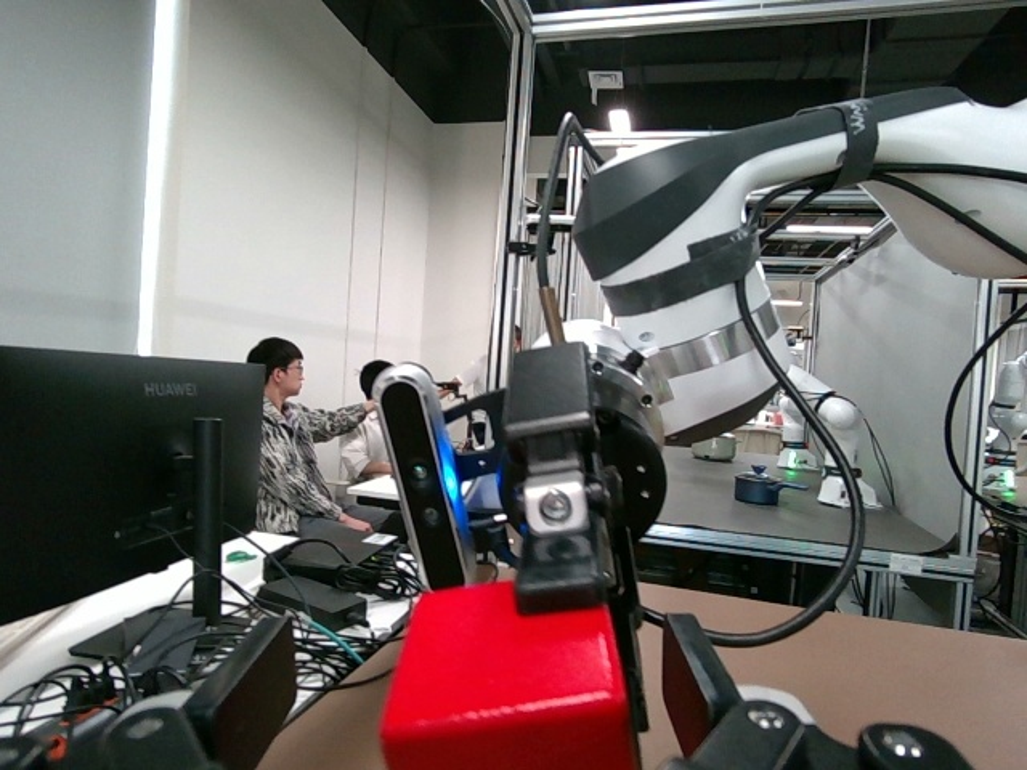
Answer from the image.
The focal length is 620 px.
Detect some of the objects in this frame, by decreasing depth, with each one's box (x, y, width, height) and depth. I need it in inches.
blue cooking pot: [735, 465, 74, 40]; 94.6 in
black computer monitor: [0, 346, 265, 278]; 31.5 in

